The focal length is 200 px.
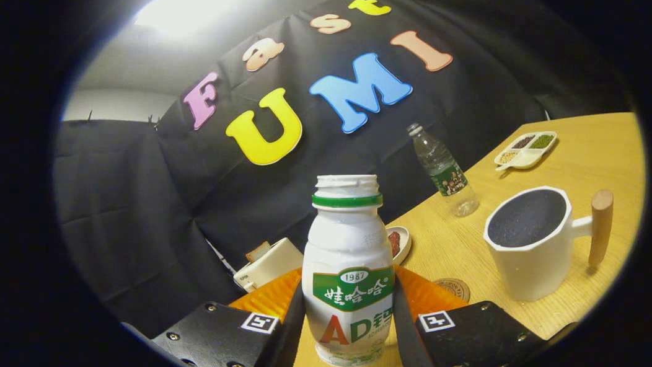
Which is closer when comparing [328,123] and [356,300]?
[356,300]

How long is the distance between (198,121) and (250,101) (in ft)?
1.145

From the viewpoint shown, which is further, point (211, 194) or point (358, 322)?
point (211, 194)

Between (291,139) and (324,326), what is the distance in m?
0.776

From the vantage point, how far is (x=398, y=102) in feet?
2.285

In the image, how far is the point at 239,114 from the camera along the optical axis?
2.761ft

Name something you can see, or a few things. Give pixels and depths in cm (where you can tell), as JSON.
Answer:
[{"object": "clear water bottle", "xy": [444, 170]}, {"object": "white box", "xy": [267, 263], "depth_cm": 42.1}, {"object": "small round brown coaster", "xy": [453, 288]}, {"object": "white divided dish", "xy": [526, 149]}, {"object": "white juice bottle", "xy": [348, 266], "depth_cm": 9.4}, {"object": "small plate", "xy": [403, 243]}]

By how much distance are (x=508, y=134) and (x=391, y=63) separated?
61.6 cm

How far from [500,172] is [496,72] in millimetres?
630

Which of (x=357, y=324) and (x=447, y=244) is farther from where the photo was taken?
(x=447, y=244)

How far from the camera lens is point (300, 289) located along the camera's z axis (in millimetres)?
110

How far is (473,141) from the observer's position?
2.077 feet

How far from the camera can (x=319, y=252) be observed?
0.103m

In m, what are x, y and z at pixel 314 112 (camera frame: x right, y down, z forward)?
(-0.052, -0.325, 0.771)

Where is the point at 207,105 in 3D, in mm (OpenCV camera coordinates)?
(-653, -475, 880)

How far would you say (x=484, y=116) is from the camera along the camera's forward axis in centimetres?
60.4

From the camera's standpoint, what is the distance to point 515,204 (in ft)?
0.386

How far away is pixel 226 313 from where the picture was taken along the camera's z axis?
2.64 inches
